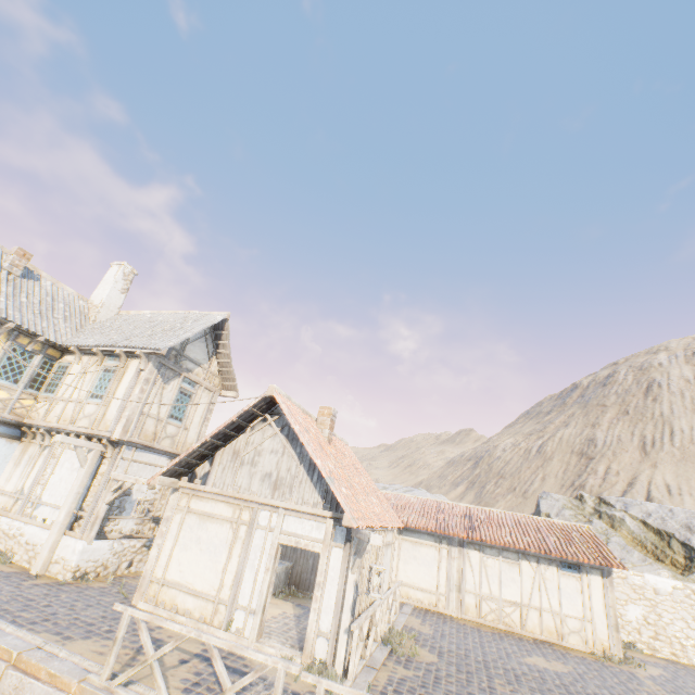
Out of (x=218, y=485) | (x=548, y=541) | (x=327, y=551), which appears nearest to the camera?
(x=327, y=551)

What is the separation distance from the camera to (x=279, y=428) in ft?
33.5

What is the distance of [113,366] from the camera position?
11969 mm

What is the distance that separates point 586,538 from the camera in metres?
15.5

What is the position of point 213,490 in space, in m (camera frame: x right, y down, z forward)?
(-3.81, 4.06, 9.88)

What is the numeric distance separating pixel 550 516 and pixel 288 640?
74.2ft

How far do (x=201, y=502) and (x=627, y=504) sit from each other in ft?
87.7

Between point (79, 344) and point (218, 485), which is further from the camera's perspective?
point (79, 344)

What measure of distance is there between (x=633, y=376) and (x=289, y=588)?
78.1m

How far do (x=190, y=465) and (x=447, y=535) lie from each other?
11896 mm

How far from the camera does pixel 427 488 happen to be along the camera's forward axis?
7281cm

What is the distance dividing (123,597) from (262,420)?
596 cm

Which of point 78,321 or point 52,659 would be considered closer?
point 52,659

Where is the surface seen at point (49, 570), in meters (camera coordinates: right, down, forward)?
(-8.77, 6.57, 10.23)

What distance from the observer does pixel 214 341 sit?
51.5 feet

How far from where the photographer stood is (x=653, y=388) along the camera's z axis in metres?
58.5

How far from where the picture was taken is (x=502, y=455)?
212ft

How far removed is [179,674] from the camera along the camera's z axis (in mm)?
6410

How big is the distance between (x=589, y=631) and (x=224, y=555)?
14119 mm

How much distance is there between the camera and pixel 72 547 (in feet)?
34.0

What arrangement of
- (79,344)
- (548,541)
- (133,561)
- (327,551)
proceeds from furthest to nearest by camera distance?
(548,541) → (79,344) → (133,561) → (327,551)

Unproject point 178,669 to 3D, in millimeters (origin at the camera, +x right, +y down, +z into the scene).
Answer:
(-3198, 6099, 6582)

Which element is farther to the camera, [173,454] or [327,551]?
[173,454]
